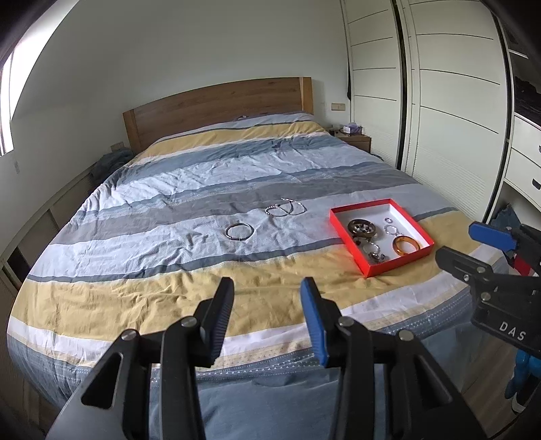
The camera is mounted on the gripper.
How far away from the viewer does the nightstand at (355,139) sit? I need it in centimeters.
About 174.5 centimeters
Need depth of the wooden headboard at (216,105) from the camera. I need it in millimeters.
About 1639 millimeters
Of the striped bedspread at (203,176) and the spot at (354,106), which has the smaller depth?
The striped bedspread at (203,176)
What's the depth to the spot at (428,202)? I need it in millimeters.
About 558 millimeters
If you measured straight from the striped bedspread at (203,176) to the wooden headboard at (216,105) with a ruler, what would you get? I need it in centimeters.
About 116.6 centimeters
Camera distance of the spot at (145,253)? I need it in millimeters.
About 477 millimeters
